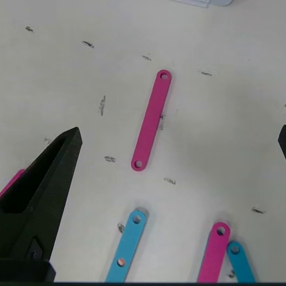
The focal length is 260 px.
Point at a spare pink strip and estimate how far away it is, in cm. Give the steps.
Location: (151, 120)
Edges: (136, 170), (165, 70)
Span in pixels = sqrt((165 - 136)^2 + (170 - 70)^2) = 104 px
True span: about 12.9 cm
Distance = focal length * true span / span in pixels = 260 * 12.9 / 104 = 32.2 cm
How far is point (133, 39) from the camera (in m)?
0.338
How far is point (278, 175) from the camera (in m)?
0.293
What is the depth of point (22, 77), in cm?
34.5
